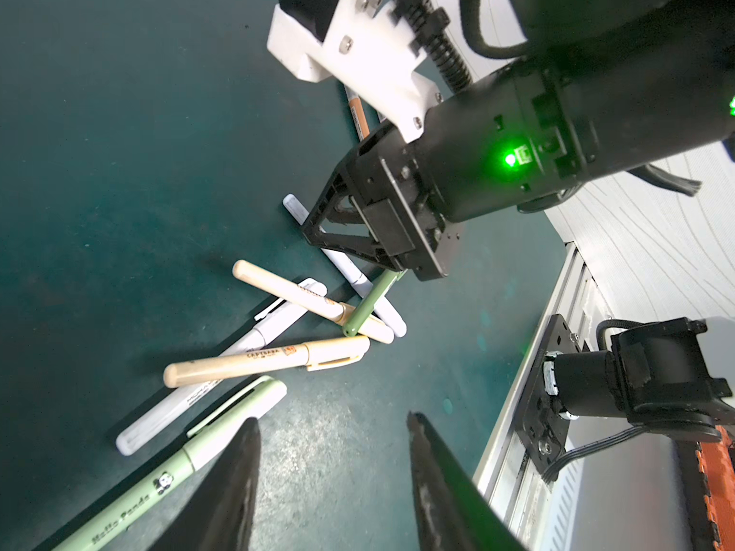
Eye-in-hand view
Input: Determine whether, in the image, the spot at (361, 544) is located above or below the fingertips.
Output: below
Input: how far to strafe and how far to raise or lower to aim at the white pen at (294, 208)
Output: 2.6cm to the left, 0.8cm up
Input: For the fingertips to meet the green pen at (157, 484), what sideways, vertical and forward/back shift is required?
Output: 7.8cm to the left, 6.4cm down, 2.5cm forward
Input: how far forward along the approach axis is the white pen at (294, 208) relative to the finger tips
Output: 16.6cm
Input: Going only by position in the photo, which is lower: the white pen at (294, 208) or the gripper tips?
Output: the gripper tips
